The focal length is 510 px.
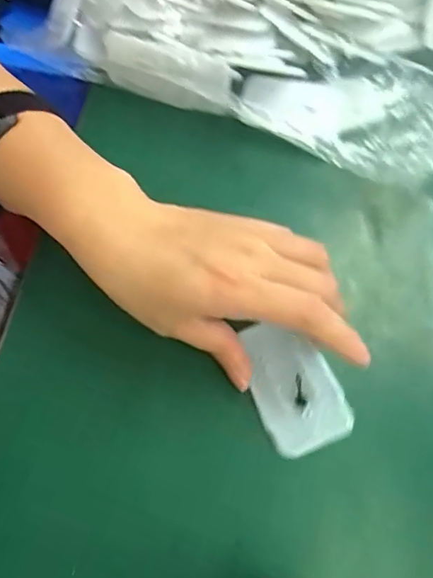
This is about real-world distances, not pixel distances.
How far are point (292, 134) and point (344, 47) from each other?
0.091m

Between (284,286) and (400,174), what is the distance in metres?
0.129

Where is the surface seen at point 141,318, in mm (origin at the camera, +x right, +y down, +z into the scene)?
(-39, 14, 263)

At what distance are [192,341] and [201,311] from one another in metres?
0.032

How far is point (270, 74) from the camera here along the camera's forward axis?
34.0 cm

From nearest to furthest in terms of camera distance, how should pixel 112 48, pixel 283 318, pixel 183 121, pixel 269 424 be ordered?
pixel 283 318, pixel 269 424, pixel 112 48, pixel 183 121

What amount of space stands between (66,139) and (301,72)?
0.572 feet

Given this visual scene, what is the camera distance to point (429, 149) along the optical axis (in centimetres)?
32.7

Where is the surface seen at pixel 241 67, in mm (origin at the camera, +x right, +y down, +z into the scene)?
(17, -150, 330)

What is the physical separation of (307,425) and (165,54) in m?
0.241

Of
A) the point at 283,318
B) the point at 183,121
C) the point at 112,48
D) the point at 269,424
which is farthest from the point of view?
the point at 183,121

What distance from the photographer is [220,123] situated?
0.355 m

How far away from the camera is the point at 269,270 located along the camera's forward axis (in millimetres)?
249

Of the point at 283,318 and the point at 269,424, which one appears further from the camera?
the point at 269,424

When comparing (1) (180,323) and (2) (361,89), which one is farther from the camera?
(2) (361,89)

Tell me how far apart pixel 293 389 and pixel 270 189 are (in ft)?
0.475

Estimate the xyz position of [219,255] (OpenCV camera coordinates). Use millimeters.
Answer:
(1, -17, 246)

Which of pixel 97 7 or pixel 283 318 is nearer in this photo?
pixel 283 318

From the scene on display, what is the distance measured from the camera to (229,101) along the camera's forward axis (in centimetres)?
32.2

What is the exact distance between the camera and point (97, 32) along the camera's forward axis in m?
0.343

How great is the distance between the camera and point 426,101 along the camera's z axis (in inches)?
12.74

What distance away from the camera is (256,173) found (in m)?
0.364

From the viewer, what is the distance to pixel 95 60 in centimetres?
34.2
